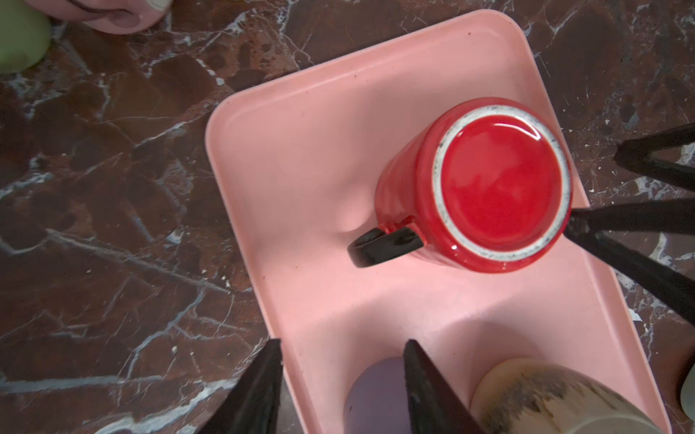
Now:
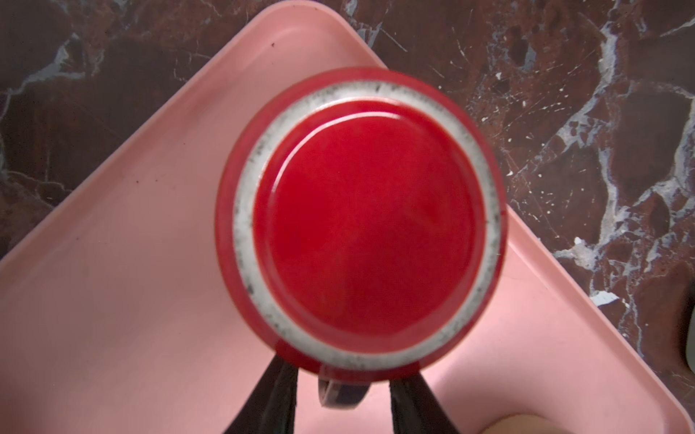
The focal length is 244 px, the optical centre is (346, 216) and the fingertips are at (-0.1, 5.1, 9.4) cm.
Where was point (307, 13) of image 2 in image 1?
[502, 24]
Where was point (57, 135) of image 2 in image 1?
[319, 27]
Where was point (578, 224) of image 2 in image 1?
[629, 251]
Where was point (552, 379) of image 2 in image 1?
[572, 351]
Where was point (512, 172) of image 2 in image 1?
[593, 190]
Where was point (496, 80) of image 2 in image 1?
[604, 123]
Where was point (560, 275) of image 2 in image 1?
[611, 278]
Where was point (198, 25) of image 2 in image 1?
[427, 2]
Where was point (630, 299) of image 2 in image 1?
[650, 326]
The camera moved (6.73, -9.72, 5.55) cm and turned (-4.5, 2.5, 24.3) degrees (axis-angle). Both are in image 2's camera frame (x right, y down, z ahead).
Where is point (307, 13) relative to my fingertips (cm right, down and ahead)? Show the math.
In image 1: (502, 24)
Lens distortion: small, but non-square pixels can throw off triangulation
Estimated depth ≈ 13.9 cm
Right of the camera ≈ -2.2 cm
Down from the camera ≈ -10.8 cm
From the fingertips = (right, down, depth) − fingertips = (-2.2, -10.8, 13.9) − (-0.1, 5.1, 9.4) = (-2.1, -15.9, 4.5) cm
Between the fingers? no
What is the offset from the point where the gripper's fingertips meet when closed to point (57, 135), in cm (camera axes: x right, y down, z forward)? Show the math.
In image 1: (319, 27)
Lens distortion: small
With the camera's turn undone = (319, 27) rotated by (4.5, -2.5, -24.3) degrees = (221, 25)
Shift in x = 221 − 57 = 164 px
Pixels from centre = 221 − 346 = -125 px
Depth = (focal length × move right − pixels from centre × move ahead) ÷ shift = (244 × 6.73 − (-125) × 5.55) ÷ 164 = (1642.12 − (-693.75)) ÷ 164 = 2335.87 ÷ 164 = 14.2 cm
Right of the camera ≈ -16.9 cm
Down from the camera ≈ -4.4 cm
From the fingertips = (right, down, depth) − fingertips = (-16.9, -4.4, 14.2) − (-0.1, 5.1, 9.4) = (-16.8, -9.5, 4.8) cm
Between the fingers? no
